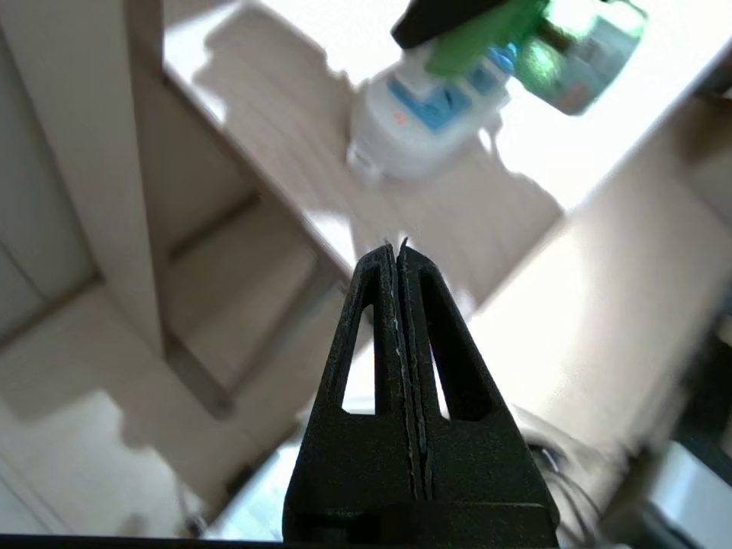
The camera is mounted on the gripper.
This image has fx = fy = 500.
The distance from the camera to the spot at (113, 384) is 85.4 cm.
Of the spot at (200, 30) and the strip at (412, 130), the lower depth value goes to the strip at (412, 130).
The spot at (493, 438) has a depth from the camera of 7.8 cm.
